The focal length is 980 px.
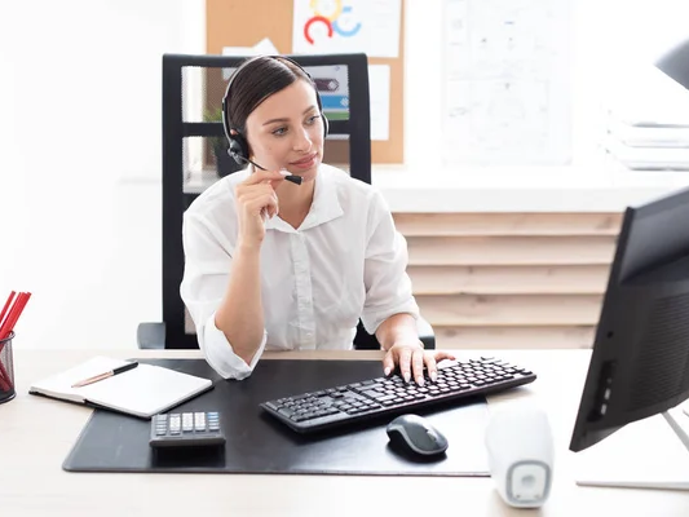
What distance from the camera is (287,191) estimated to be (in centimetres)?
177

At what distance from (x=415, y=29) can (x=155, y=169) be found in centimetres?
89

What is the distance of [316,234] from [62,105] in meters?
1.28

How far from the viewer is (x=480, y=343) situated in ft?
9.27

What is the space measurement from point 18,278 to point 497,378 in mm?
1845

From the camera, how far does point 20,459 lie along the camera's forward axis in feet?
4.04

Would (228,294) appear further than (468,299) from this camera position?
No

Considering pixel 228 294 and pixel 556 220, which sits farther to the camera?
pixel 556 220

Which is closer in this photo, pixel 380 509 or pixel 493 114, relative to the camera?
pixel 380 509

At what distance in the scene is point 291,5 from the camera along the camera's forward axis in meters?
2.82

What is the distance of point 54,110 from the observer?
277cm

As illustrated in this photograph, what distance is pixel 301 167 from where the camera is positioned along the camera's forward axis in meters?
1.67

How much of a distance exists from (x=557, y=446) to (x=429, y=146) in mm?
1833

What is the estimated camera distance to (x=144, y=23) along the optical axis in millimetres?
2746

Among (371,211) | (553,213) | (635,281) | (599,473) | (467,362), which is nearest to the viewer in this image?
(635,281)

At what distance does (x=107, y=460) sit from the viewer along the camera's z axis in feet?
4.00

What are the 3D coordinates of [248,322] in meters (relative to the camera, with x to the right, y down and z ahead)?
(-0.15, 0.10, 1.57)

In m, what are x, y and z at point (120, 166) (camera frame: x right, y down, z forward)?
(-0.64, -0.27, 2.81)

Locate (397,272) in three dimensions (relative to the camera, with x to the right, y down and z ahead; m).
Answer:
(0.10, 0.03, 1.85)

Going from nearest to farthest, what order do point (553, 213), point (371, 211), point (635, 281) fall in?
point (635, 281), point (371, 211), point (553, 213)

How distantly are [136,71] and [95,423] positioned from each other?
163 centimetres

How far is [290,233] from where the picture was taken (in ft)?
5.81

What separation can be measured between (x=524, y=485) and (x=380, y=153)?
194 cm
